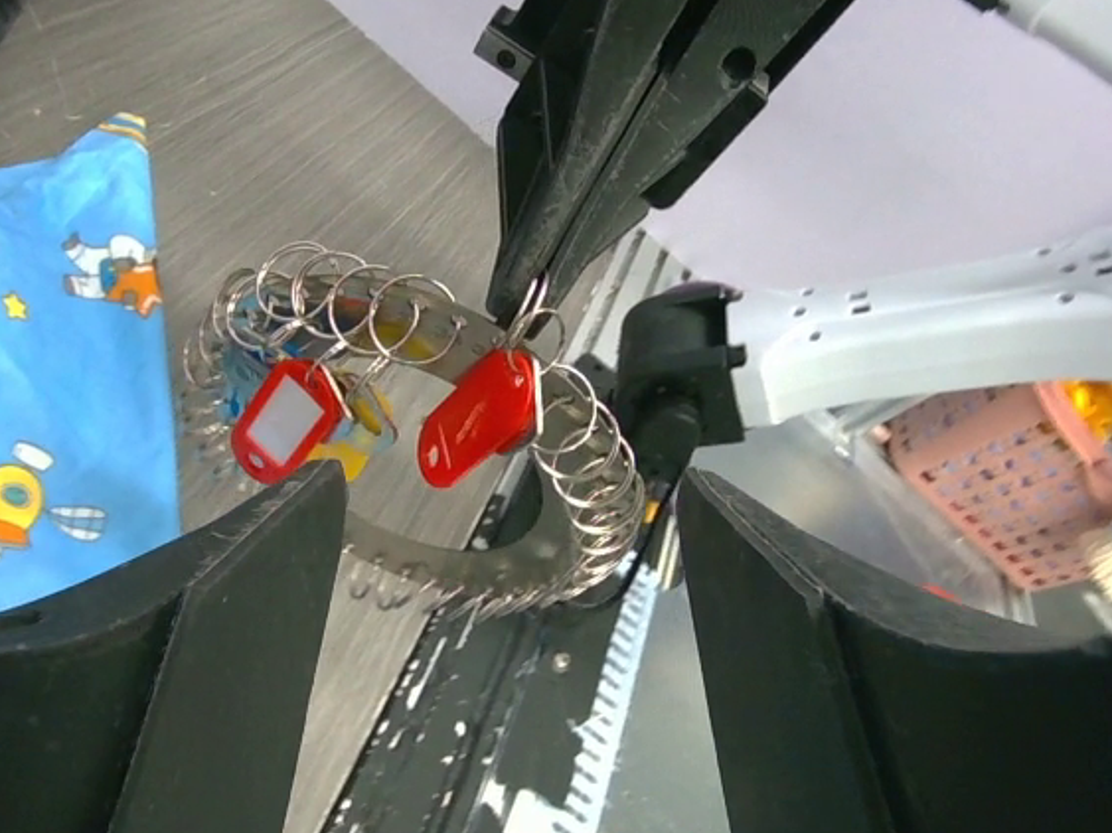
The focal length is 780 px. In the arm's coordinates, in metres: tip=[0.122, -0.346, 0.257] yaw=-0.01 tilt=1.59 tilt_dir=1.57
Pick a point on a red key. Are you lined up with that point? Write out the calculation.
Red key: pixel (297, 409)
Where the gripper would land if lowered straight down: (171, 763)
Offset right in the image ≈ -0.028 m, after correcting for the viewing angle (in raw pixels, the point is right of the landing spot)
Offset up in the image ≈ 0.042 m
Image right, in the arm's axes = (cos(yaw), sin(yaw)) = (cos(-0.01), sin(-0.01)) = (1.000, -0.010)
Image up, in the arm's axes = (-sin(yaw), cos(yaw)) = (0.010, 1.000)
Move = offset right × image right + offset up × image up = -0.028 × (1.000, -0.010) + 0.042 × (0.010, 1.000) = (-0.028, 0.042) m
Goal = tip + move = (0.122, -0.346) + (-0.028, 0.042) = (0.094, -0.304) m
Length of the move = √((-0.028)² + 0.042²) = 0.050 m
Lined up (within 0.02 m)? 0.050 ≥ 0.02, so no
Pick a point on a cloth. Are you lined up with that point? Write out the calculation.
Cloth: pixel (30, 407)
Where the gripper would land if lowered straight down: (171, 763)
Offset right in the image ≈ -0.098 m
Offset up in the image ≈ 0.117 m
Image right, in the arm's axes = (cos(yaw), sin(yaw)) = (cos(-0.01), sin(-0.01)) = (1.000, -0.010)
Image up, in the arm's axes = (-sin(yaw), cos(yaw)) = (0.010, 1.000)
Move = offset right × image right + offset up × image up = -0.098 × (1.000, -0.010) + 0.117 × (0.010, 1.000) = (-0.097, 0.118) m
Goal = tip + move = (0.122, -0.346) + (-0.097, 0.118) = (0.025, -0.228) m
Length of the move = √((-0.097)² + 0.118²) = 0.153 m
Lined up (within 0.02 m)? 0.153 ≥ 0.02, so no
